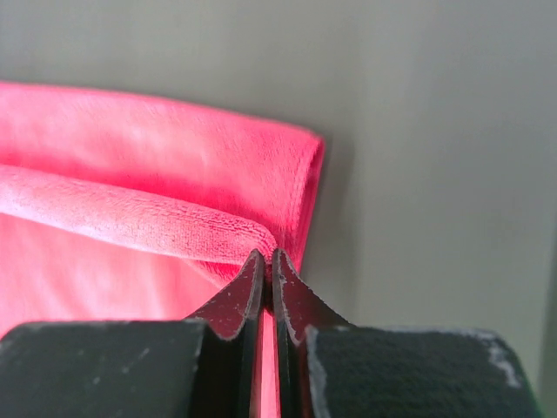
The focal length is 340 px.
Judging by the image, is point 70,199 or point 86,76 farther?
point 86,76

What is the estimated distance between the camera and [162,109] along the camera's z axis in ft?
0.566

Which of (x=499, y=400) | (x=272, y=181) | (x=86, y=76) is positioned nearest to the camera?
(x=499, y=400)

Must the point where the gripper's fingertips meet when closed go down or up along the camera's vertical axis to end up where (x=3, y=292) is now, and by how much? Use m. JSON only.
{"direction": "down", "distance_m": 0.034}

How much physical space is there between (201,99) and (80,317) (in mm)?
151

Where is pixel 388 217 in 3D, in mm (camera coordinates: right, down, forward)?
(52, 3, 162)

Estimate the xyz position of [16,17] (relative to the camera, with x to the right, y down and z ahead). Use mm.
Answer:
(-173, -129, 224)

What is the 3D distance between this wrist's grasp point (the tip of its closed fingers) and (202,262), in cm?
3.2

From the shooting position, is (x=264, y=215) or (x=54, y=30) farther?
(x=54, y=30)

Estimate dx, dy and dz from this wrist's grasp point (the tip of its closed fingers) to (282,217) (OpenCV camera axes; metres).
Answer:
(0.005, -0.018, 0.003)

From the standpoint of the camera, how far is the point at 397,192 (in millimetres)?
161

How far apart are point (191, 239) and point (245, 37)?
0.112 meters

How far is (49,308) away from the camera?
0.215 metres

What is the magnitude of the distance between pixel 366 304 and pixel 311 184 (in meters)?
0.064

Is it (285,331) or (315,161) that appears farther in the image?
(315,161)

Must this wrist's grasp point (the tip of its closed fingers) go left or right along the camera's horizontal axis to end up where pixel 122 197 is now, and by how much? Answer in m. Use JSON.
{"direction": "left", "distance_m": 0.070}

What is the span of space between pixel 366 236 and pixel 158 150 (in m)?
0.113

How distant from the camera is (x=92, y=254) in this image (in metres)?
0.201

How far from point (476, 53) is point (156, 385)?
180mm

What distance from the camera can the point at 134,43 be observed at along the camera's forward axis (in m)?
0.200

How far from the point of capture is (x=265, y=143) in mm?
157

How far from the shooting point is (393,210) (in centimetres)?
16.2

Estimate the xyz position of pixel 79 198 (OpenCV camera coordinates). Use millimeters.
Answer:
(-96, -7, 163)

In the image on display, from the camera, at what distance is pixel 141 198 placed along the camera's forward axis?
159 millimetres

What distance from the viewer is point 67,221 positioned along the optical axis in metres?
0.166

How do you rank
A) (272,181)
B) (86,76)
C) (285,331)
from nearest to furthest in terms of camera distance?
(285,331), (272,181), (86,76)
